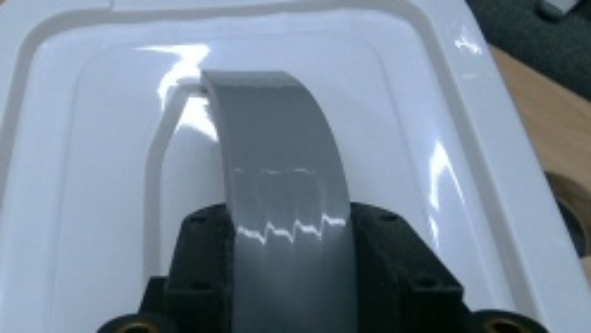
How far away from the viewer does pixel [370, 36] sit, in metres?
0.254 m
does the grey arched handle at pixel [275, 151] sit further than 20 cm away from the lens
no
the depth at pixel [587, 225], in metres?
0.272 m
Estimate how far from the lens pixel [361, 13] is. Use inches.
10.3 in
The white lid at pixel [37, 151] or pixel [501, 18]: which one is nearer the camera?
the white lid at pixel [37, 151]
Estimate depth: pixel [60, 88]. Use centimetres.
22.4 cm
